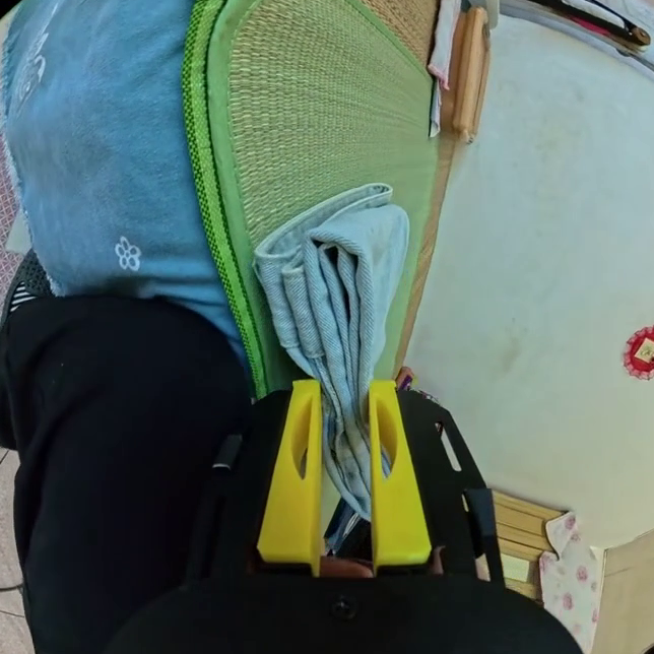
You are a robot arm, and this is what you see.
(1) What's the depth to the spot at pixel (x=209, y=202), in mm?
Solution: 180 mm
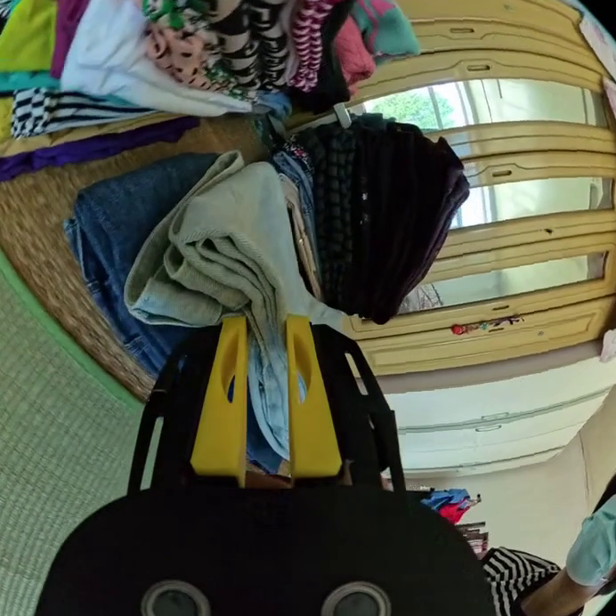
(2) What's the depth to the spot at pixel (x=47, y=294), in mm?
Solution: 180 mm
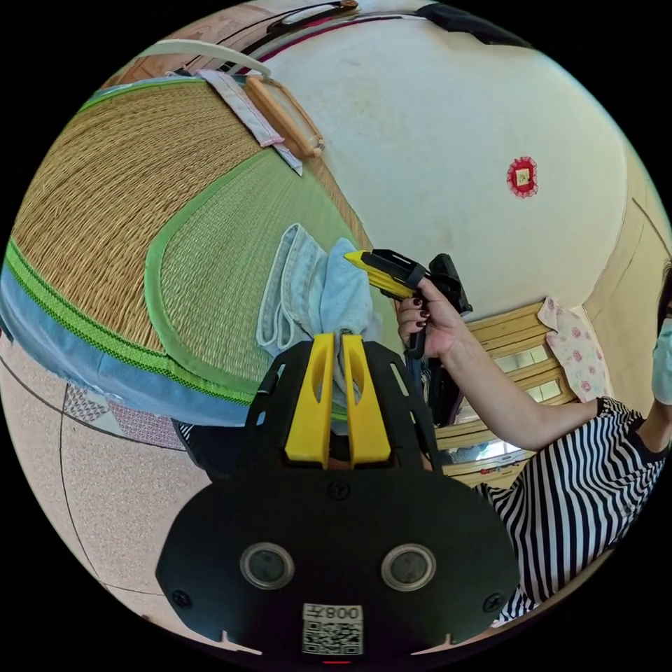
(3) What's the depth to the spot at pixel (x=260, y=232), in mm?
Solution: 335 mm
